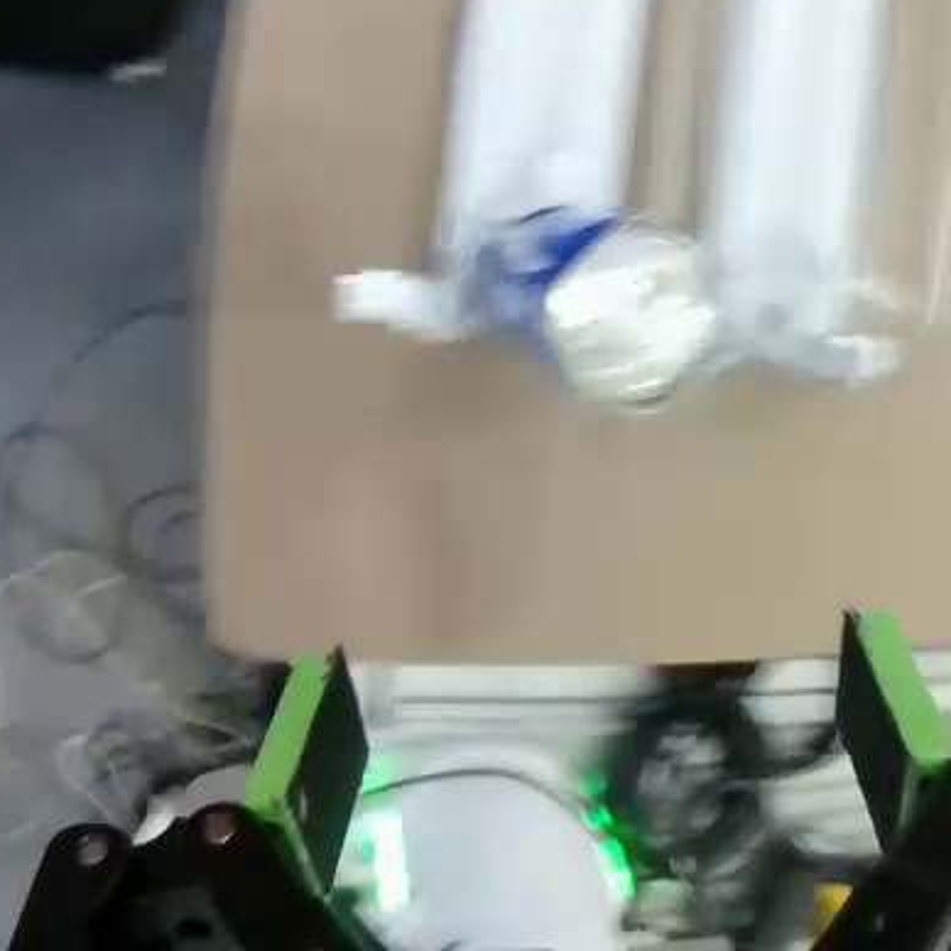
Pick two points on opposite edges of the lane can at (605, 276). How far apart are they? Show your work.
True span ≈ 4.4 cm
Edge pixels: (559, 372), (635, 218)
Apparent span = √((635 − 559)² + (372 − 218)²) = 172 px
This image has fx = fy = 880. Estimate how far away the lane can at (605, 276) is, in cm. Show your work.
Depth = focal length × true span / apparent span = 880 × 4.4 / 172 = 22.5 cm
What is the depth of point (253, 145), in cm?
31.7
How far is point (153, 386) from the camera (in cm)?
119.0
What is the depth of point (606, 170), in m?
0.351
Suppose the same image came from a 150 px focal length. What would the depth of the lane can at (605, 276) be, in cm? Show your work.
Depth = focal length × true span / apparent span = 150 × 4.4 / 172 = 3.8 cm
